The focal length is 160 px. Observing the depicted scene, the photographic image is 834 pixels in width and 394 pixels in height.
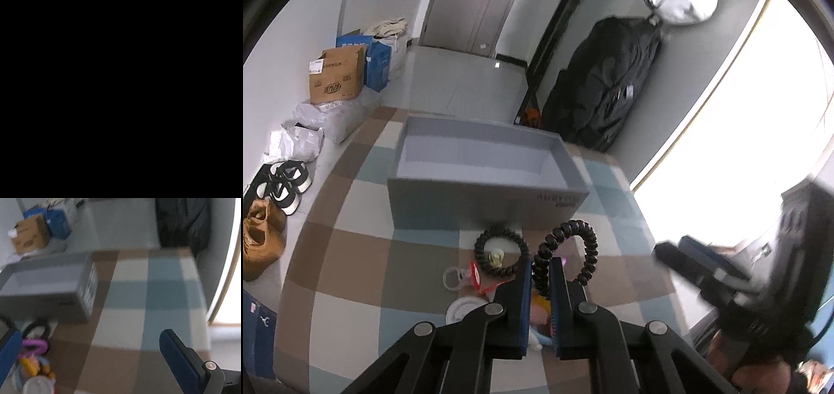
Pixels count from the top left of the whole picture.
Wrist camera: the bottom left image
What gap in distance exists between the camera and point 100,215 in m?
1.76

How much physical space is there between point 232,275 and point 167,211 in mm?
251

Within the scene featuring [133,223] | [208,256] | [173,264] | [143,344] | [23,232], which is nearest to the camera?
[143,344]

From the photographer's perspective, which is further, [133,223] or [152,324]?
[133,223]

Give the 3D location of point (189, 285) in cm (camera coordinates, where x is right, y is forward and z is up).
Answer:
(11.4, 25.5, 1.5)

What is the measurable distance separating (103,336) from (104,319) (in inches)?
1.10

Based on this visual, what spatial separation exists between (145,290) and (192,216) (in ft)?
0.96

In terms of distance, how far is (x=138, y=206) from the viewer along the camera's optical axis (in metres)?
1.82

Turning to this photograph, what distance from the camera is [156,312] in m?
0.23

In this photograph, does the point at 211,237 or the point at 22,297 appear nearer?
the point at 22,297

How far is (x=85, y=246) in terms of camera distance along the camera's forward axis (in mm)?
1274

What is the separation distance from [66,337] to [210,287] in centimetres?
43.9

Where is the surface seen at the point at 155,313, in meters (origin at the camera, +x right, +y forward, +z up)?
(0.050, 0.230, -0.024)

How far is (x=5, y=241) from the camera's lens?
1.00 m

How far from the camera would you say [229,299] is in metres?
0.42

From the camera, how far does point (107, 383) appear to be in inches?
6.67

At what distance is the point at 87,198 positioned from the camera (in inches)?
90.47

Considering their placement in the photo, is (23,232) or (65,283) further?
(23,232)

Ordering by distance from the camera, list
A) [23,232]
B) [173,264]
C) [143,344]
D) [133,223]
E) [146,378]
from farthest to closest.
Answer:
[133,223] → [23,232] → [173,264] → [143,344] → [146,378]

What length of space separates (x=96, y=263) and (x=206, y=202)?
0.36 meters

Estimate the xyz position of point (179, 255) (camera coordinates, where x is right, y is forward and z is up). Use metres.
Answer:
(0.122, 0.314, 0.078)

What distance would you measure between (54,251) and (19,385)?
114.8 centimetres

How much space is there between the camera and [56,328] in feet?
0.76
